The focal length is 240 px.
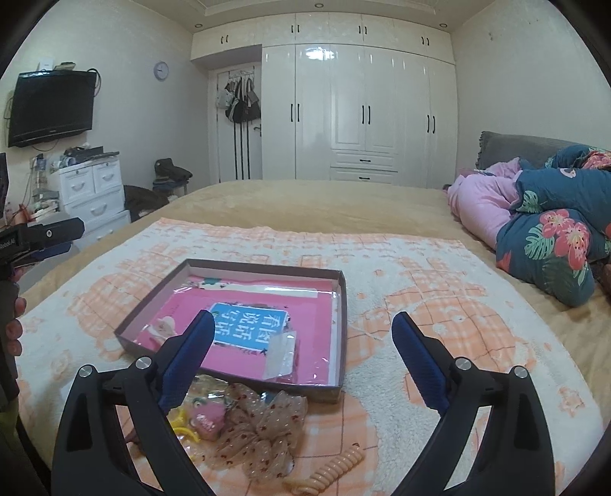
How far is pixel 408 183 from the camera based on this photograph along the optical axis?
97.67 inches

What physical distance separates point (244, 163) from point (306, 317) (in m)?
3.200

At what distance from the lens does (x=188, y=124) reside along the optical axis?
2.445m

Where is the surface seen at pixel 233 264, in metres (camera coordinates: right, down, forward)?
(-0.127, 0.025, 0.418)

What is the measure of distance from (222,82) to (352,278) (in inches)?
140.07

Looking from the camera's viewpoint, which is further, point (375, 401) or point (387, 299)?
point (387, 299)

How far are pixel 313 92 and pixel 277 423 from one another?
2799 millimetres

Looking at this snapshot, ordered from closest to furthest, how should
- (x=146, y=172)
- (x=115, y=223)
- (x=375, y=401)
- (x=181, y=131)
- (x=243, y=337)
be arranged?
(x=375, y=401) → (x=243, y=337) → (x=115, y=223) → (x=146, y=172) → (x=181, y=131)

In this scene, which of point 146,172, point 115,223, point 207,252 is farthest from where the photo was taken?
point 146,172

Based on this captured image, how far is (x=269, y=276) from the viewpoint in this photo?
41.6 cm

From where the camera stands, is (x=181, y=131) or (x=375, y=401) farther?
(x=181, y=131)

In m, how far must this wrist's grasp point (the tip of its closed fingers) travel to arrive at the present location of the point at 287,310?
0.232

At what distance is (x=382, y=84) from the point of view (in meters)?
2.037

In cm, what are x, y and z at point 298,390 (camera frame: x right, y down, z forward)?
(-0.5, 13.5, 19.9)

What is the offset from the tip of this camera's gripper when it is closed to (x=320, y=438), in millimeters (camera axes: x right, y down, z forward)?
(15, 141, 40)

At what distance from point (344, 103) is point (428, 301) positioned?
8.346 feet

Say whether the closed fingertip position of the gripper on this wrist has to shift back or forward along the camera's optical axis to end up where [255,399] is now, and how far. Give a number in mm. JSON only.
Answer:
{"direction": "forward", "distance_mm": 53}

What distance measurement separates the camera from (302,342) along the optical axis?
11.59 inches

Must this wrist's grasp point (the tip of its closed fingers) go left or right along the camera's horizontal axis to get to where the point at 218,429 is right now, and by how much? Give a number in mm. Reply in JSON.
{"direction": "left", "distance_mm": 77}

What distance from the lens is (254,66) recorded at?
2455mm

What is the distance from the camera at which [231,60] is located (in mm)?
2275

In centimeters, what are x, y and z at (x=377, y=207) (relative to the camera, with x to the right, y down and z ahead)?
(32.6, -19.1, 97.7)

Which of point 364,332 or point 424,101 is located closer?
point 364,332

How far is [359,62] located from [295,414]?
2967 mm

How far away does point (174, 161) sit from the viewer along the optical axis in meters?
2.350

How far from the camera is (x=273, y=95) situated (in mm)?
2246

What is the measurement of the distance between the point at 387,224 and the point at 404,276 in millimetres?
381
